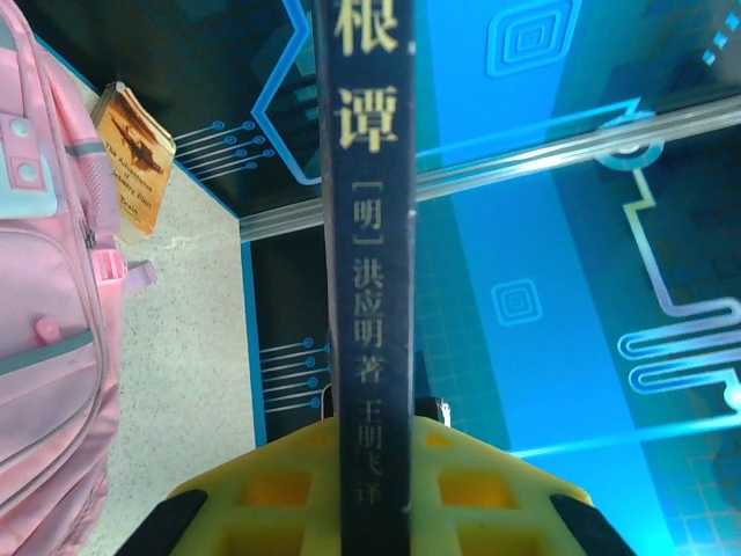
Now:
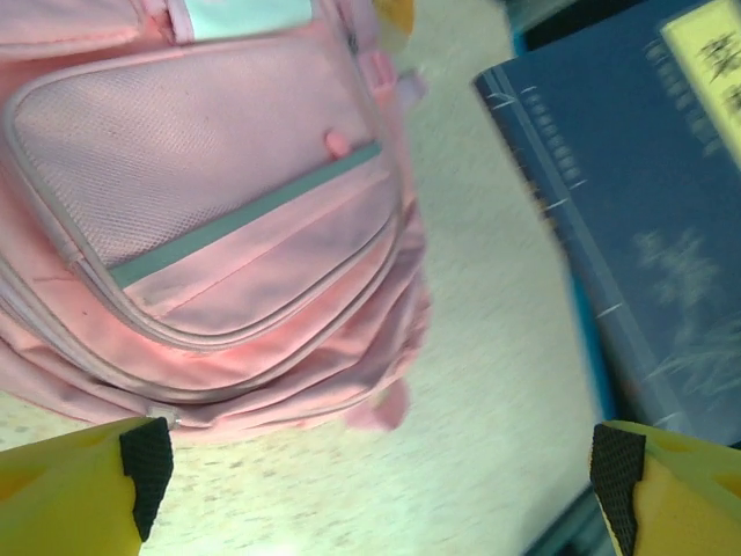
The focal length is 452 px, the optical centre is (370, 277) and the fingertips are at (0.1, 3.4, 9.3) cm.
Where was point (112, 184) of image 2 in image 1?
out of view
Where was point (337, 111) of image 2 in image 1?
[57, 301]
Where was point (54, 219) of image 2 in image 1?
out of view
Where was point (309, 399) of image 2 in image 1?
out of view
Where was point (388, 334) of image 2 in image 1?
[48, 531]
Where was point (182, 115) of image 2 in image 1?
out of view
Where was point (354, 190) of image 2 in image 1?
[53, 376]
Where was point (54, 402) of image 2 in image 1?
out of view
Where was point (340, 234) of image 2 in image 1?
[26, 421]
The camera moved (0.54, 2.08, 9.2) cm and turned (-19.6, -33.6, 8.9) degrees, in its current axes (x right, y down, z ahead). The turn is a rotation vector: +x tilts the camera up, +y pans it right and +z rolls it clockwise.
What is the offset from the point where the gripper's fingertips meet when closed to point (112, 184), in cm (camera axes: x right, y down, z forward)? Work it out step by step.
In image 1: out of view, so can't triangulate
Depth: about 20.0 cm
Right of the camera = (x - centre x) * depth / focal length = (112 - 370) * 20.0 / 452 = -11.4 cm
Down from the camera = (y - centre y) * depth / focal length = (184 - 277) * 20.0 / 452 = -4.1 cm
From the fingertips = (right, down, depth) - fingertips = (-11.4, -4.1, 20.0) - (0.1, 3.4, 9.3) = (-11.5, -7.5, 10.7) cm
Would the fingertips close on that exact spot? no
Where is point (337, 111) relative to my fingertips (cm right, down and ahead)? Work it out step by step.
In image 1: (57, 301)
Lens distortion: small
With the camera's turn undone = (57, 301) rotated by (19.6, 33.6, -8.9) degrees = (354, 171)
Disparity in y = 171 - 111 = 60 px
Pixels from centre = 171 - 277 = -106 px
Depth = (focal length * move down - pixels from centre * move ahead) / disparity = (452 * 2.08 - (-106) * 9.2) / 60 = (940.16 - (-975.2)) / 60 = 1915.36 / 60 = 31.9 cm
Right of the camera = (x - centre x) * depth / focal length = (337 - 370) * 31.9 / 452 = -2.3 cm
Down from the camera = (y - centre y) * depth / focal length = (111 - 277) * 31.9 / 452 = -11.7 cm
From the fingertips = (right, down, depth) - fingertips = (-2.3, -11.7, 31.9) - (0.1, 3.4, 9.3) = (-2.4, -15.1, 22.6) cm
Would the fingertips close on that exact spot? no
